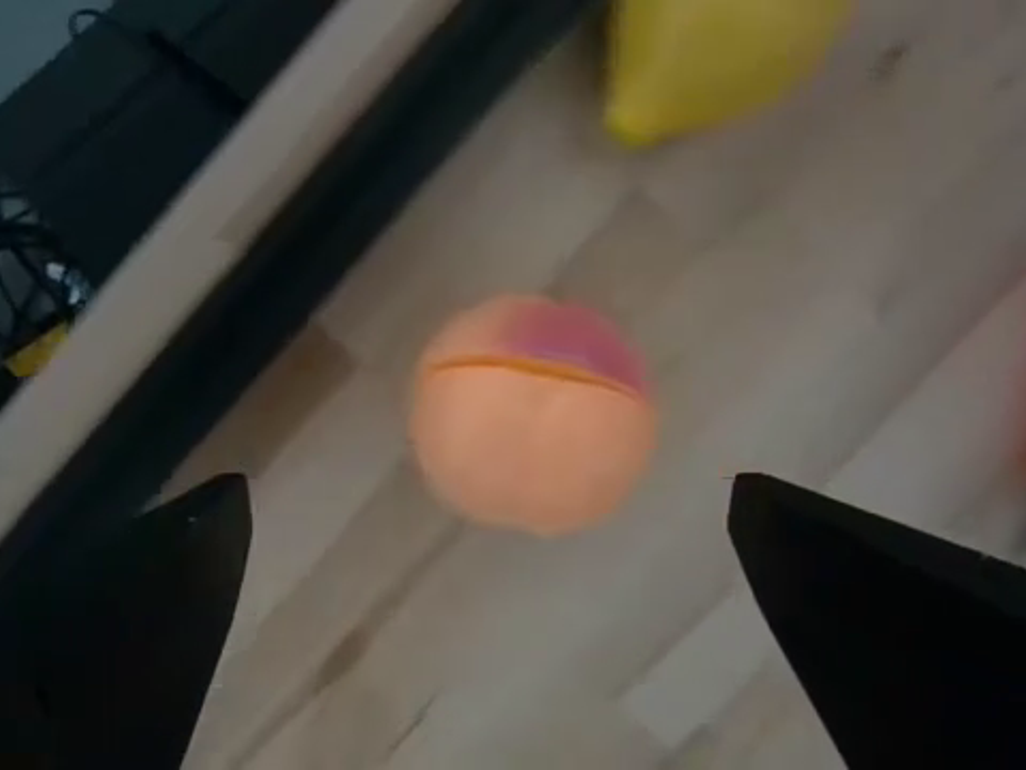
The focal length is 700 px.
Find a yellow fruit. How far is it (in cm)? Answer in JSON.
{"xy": [710, 56], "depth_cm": 14.0}
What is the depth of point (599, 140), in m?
0.17
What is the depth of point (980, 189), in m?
0.17
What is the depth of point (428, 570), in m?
0.18
